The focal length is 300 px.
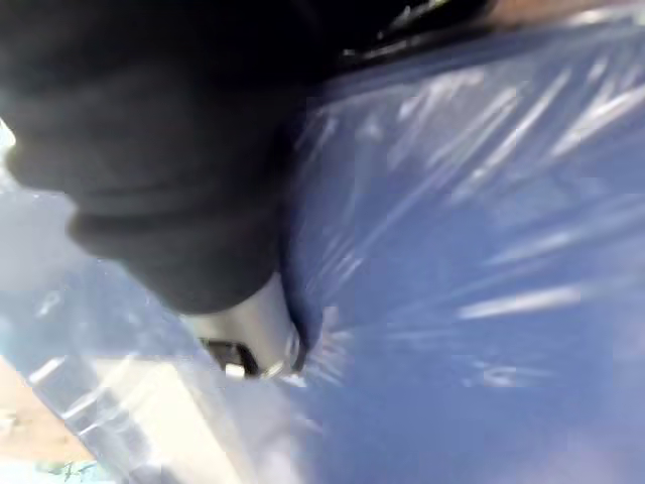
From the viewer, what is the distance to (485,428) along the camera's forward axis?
10.9 cm

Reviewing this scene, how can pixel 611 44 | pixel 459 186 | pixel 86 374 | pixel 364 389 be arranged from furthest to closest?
pixel 86 374 → pixel 364 389 → pixel 459 186 → pixel 611 44

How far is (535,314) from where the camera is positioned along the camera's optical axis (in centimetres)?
8.0

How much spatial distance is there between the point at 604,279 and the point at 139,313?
0.163 meters

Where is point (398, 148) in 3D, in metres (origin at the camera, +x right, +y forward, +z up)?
(0.028, 0.101, 0.035)

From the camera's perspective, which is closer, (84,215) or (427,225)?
(84,215)

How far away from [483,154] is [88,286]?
0.222 metres

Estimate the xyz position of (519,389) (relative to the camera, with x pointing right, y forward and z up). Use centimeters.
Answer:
(6.4, 9.5, -4.2)

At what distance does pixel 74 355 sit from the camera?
0.186 metres

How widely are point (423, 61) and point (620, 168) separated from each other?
0.049 metres

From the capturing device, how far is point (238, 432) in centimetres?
16.4

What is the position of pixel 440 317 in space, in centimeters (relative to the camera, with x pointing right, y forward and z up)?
(3.7, 8.9, -1.8)

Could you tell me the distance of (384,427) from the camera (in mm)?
120

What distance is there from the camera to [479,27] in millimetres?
59

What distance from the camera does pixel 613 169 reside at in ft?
0.198

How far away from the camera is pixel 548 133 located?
0.201ft

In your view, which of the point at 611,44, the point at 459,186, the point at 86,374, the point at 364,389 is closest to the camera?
the point at 611,44

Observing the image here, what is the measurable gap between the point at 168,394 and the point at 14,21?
0.534 feet

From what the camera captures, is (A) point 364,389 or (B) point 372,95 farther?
(A) point 364,389

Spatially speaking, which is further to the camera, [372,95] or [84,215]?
[372,95]

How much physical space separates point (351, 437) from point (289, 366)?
1.77 inches

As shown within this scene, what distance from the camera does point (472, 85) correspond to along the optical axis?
6.3 centimetres

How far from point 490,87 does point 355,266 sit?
7.8 centimetres
